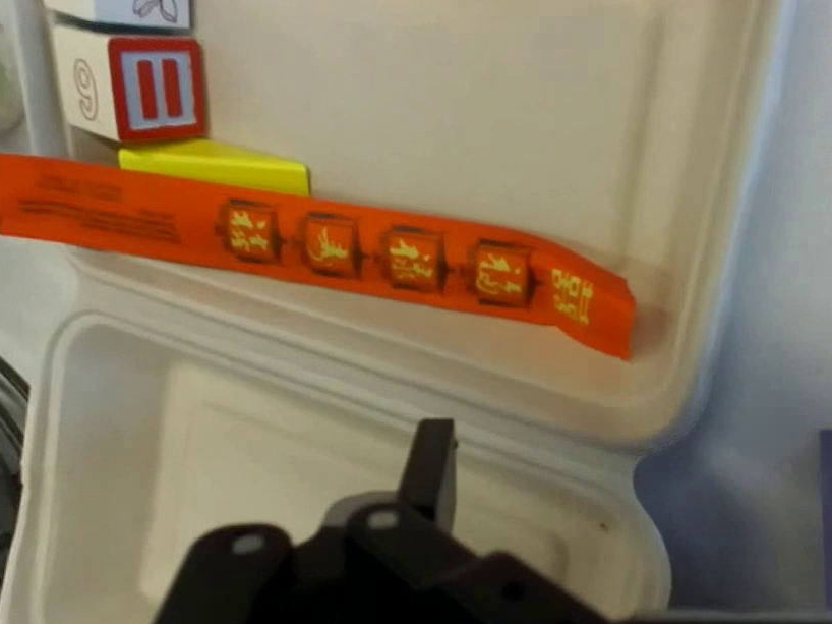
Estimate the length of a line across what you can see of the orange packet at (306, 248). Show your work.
True size ≈ 2.9 cm
Opposite edges: (300, 282), (316, 199)
Apparent size = √((316 − 300)² + (282 − 199)²) = 85 px
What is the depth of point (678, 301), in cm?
21.1
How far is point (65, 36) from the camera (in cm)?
22.6
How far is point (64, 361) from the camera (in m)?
0.285
